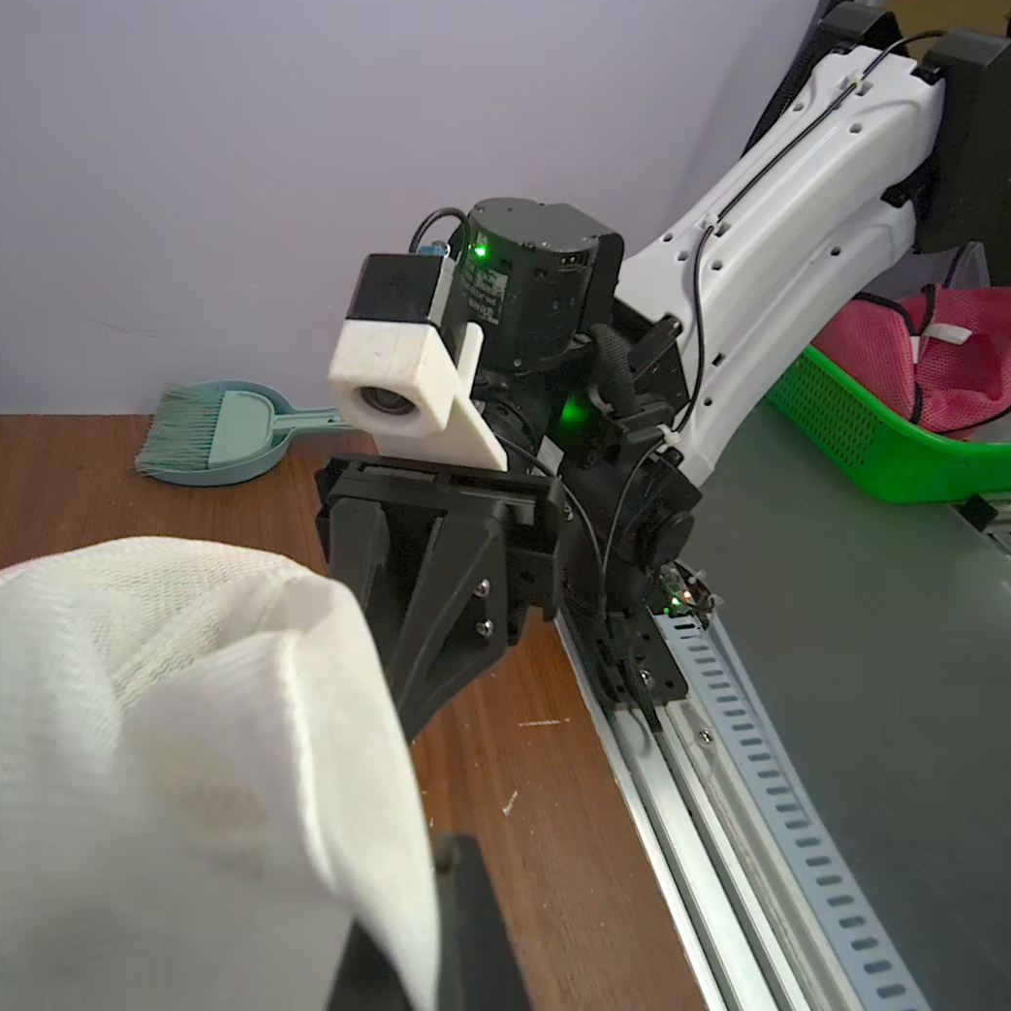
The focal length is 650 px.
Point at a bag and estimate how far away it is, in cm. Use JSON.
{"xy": [940, 350], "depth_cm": 64.8}
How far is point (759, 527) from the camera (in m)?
0.632
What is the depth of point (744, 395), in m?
0.424
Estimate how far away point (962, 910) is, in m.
0.395
